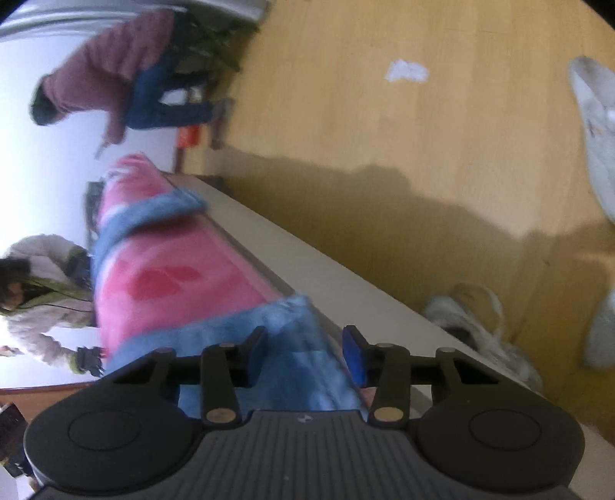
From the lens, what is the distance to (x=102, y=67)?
2.159 feet

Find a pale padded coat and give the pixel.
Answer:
(48, 327)

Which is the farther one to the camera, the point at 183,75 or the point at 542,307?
the point at 183,75

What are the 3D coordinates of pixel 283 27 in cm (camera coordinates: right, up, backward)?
(-8.2, 87.3, -79.7)

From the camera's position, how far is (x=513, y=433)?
4.1 centimetres

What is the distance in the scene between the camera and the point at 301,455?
0.045m

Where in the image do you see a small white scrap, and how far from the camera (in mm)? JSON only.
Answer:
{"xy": [405, 70], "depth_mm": 490}

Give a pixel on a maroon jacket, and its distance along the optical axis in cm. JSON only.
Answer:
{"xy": [103, 80], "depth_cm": 68.9}

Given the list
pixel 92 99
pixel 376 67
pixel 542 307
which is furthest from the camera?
pixel 92 99

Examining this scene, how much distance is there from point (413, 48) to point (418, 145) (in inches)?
9.36

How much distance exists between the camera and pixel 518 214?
1.207ft

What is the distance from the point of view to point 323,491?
3.6 centimetres

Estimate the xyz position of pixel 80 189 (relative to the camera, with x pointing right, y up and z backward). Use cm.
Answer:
(-138.5, 45.1, -131.4)

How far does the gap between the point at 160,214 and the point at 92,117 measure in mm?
1542

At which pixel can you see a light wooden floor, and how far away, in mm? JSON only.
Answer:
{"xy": [384, 127], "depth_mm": 558}

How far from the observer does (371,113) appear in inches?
22.78

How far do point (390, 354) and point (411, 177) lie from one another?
51.1 centimetres

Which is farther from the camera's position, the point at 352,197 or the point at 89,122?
the point at 89,122

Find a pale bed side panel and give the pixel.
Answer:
[346, 277]

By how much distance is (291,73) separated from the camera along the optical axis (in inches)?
30.87

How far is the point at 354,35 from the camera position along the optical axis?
0.576 meters

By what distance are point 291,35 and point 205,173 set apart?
2.657 ft
